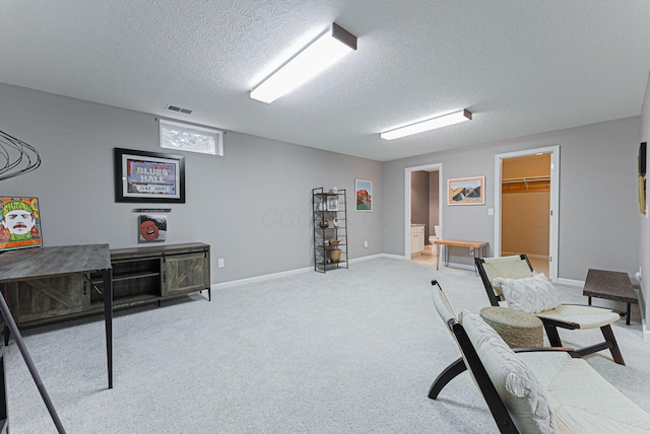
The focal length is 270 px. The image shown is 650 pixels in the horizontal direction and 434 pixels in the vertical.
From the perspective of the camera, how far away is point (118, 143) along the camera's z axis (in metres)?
3.31

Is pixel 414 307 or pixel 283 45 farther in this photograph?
pixel 414 307

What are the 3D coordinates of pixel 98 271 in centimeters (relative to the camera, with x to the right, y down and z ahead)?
(-150, 36, 178)

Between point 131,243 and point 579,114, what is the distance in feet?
20.1

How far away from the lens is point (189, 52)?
7.22ft

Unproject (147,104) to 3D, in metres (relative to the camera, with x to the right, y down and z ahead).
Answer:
(-2.14, -1.35, 3.25)

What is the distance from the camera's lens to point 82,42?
2.07 m

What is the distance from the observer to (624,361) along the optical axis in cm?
205

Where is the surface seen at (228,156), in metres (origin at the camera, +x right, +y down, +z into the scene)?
(-1.53, -0.95, 4.25)

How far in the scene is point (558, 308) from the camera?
2.27 m

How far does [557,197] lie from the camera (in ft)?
14.3

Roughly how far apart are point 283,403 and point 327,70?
104 inches

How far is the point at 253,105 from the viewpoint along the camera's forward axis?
3293 millimetres

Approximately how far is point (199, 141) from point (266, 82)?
195cm

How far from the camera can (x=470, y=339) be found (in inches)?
44.5

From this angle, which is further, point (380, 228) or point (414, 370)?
point (380, 228)

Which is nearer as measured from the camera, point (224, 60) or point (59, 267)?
point (59, 267)

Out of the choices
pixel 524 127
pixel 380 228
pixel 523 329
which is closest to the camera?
pixel 523 329

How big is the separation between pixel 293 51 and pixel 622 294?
12.9 feet

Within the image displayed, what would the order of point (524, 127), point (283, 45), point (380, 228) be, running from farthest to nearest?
point (380, 228) → point (524, 127) → point (283, 45)

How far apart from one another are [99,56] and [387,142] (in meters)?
4.13

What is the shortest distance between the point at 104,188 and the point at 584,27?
4.79 m

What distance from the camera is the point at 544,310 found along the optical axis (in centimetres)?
222
